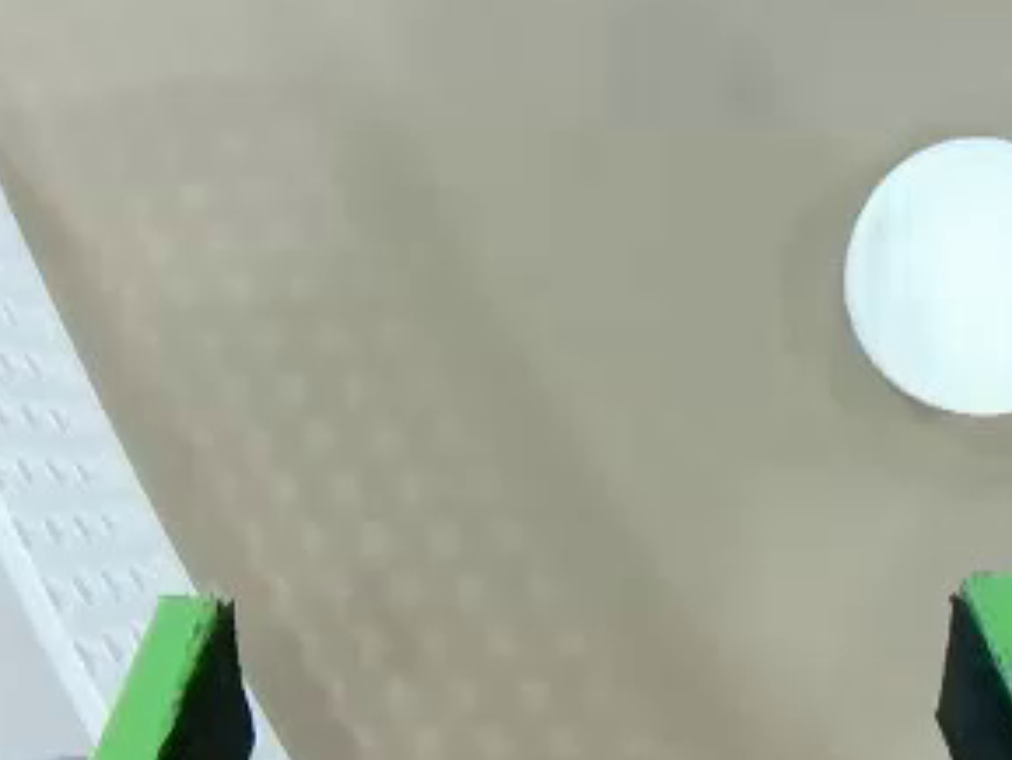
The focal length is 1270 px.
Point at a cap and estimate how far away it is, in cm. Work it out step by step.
Position in the image: (982, 281)
Edges: (982, 138), (982, 415)
Apparent size = 415 − 138 = 277 px
True size ≈ 5.4 cm
Distance = focal length × true size ÷ apparent size = 1270 × 5.4 ÷ 277 = 24.8 cm
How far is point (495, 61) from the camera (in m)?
0.261
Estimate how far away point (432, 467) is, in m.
0.252
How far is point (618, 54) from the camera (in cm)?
25.9
